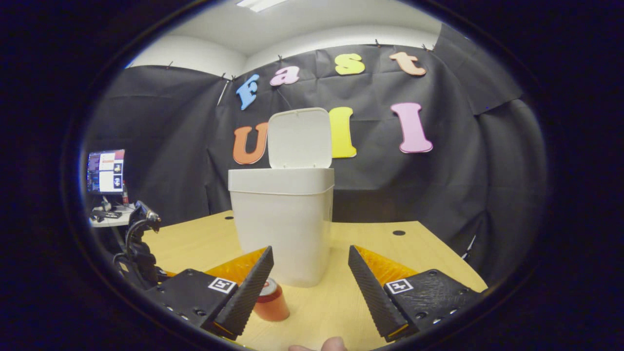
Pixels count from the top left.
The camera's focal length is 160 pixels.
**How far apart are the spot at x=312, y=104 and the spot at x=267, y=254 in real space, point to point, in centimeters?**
88.6 centimeters

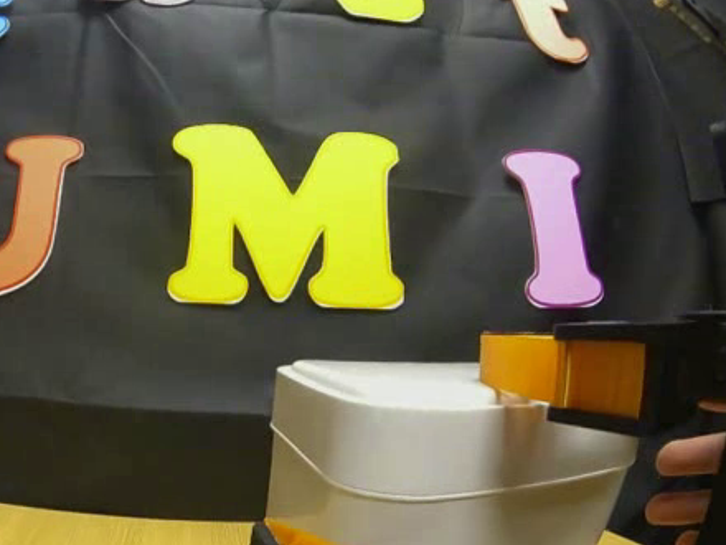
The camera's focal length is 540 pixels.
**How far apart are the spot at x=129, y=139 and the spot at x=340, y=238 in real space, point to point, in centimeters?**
34.4 centimeters

